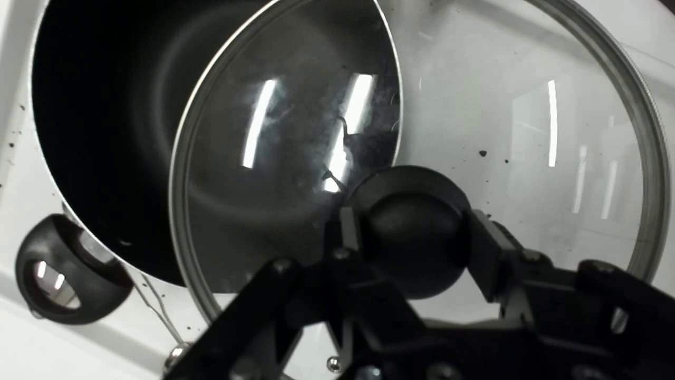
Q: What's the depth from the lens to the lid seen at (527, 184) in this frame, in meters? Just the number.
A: 0.335
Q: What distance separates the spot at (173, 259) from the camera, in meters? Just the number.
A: 0.313
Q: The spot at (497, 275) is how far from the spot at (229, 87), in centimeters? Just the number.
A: 16.0
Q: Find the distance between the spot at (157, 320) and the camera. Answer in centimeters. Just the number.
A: 40.7
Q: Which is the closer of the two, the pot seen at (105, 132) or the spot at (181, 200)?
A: spot at (181, 200)
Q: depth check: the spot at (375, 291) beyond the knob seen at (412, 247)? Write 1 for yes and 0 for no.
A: 0
